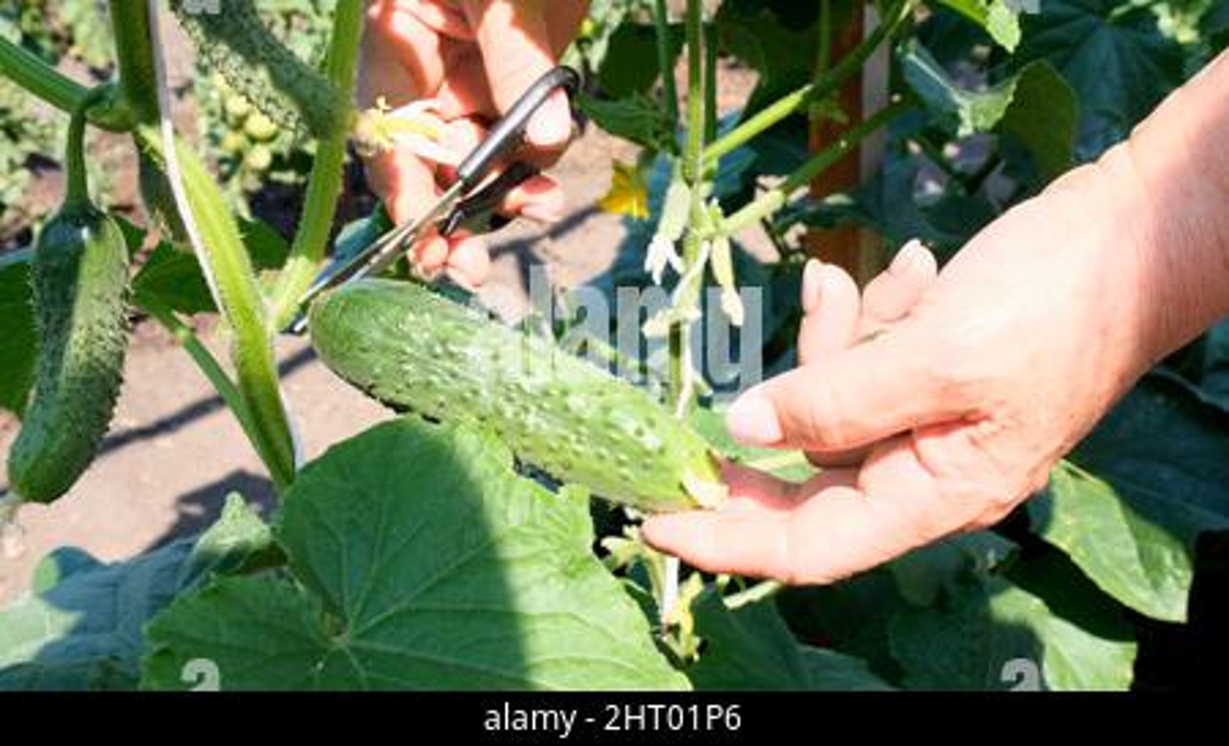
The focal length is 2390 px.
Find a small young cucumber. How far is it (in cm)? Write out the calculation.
Position in the image: (512, 394)
Edges: (315, 307), (719, 487)
Size in pixels = sqrt((719 - 315)**2 + (487 - 307)**2) = 442 px
Actual size ~ 11.5 cm
Depth = focal length * actual size / size in pixels = 2390 * 11.5 / 442 = 62.2 cm
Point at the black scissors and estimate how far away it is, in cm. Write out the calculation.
Position in the image: (457, 192)
Edges: (293, 332), (577, 86)
Size in pixels = sqrt((577 - 293)**2 + (332 - 86)**2) = 376 px
Actual size ~ 11.1 cm
Depth = focal length * actual size / size in pixels = 2390 * 11.1 / 376 = 70.6 cm
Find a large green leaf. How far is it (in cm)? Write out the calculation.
Position in the image: (419, 583)
Edges: (151, 627), (610, 577)
Size in pixels = sqrt((610 - 151)**2 + (627 - 577)**2) = 462 px
Actual size ~ 10.9 cm
Depth = focal length * actual size / size in pixels = 2390 * 10.9 / 462 = 56.4 cm
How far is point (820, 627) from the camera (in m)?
0.885
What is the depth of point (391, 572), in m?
0.569
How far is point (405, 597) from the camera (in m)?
0.564
